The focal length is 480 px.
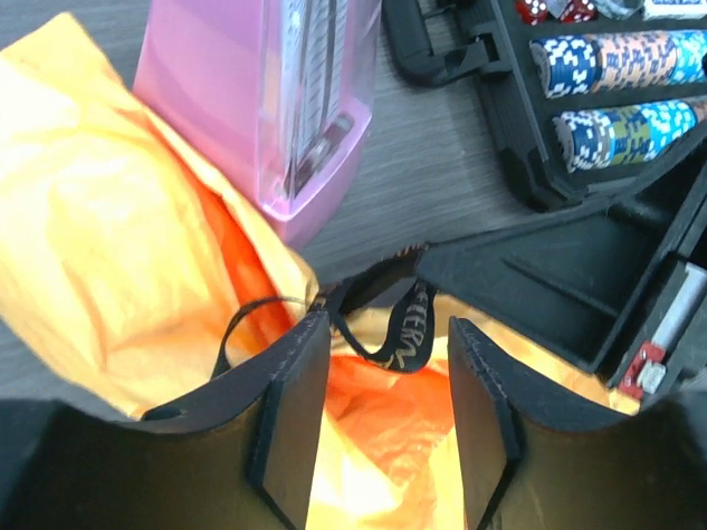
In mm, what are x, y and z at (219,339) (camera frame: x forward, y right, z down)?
(231, -62, 35)

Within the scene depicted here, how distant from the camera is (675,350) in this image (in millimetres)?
147

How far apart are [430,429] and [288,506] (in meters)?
0.152

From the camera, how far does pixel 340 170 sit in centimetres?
25.1

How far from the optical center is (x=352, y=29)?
0.186m

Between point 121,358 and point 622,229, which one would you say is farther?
point 121,358

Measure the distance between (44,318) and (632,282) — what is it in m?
0.225

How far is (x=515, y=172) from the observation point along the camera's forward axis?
323 millimetres

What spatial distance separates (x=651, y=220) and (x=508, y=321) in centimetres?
6.4

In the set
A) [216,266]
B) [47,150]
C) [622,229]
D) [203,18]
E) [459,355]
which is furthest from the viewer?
[216,266]

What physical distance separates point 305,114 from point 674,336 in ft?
0.525

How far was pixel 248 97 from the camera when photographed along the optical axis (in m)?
0.169

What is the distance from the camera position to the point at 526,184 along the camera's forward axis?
1.023 ft

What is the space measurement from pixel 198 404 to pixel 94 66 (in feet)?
0.639

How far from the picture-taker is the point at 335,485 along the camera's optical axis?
0.215 meters

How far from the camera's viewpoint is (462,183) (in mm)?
335

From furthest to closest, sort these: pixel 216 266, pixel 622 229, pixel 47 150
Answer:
pixel 216 266, pixel 47 150, pixel 622 229

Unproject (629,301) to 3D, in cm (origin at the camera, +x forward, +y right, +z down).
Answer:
(16.1, 9.7, 1.3)

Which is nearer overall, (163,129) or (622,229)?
(622,229)

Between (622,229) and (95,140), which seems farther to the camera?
(95,140)

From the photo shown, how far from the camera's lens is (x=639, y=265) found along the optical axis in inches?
6.69

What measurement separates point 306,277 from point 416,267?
0.065m

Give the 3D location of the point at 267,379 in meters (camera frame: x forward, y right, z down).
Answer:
(0.093, -0.016, 0.022)
